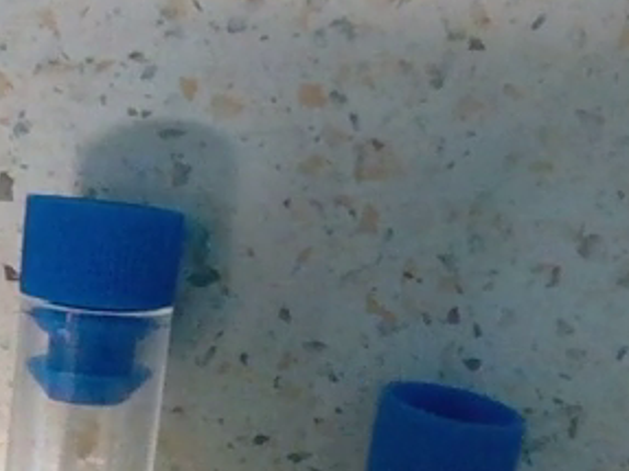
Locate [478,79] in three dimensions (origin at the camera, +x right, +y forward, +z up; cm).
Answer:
(1.8, 9.2, 1.7)

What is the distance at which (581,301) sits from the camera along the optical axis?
0.093 meters

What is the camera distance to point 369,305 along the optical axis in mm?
95

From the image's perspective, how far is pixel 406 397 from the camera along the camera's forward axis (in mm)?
91

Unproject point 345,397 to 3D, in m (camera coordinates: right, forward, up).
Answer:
(0.004, 0.096, -0.018)

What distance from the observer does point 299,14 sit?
3.68 inches

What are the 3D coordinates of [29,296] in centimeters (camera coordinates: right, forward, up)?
(-2.9, 9.1, -0.6)

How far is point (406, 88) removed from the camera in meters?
0.093

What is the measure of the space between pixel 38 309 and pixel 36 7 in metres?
0.033

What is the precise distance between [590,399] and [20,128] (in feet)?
0.229

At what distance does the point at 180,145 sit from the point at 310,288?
0.021 m

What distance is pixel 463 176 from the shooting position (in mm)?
93

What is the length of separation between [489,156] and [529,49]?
0.012 meters

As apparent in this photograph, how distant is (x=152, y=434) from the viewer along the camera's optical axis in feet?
0.320

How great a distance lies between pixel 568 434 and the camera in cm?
9.4

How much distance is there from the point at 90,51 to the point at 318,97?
0.025 metres

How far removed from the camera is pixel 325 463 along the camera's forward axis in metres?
0.096

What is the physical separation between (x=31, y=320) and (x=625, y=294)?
0.064 meters
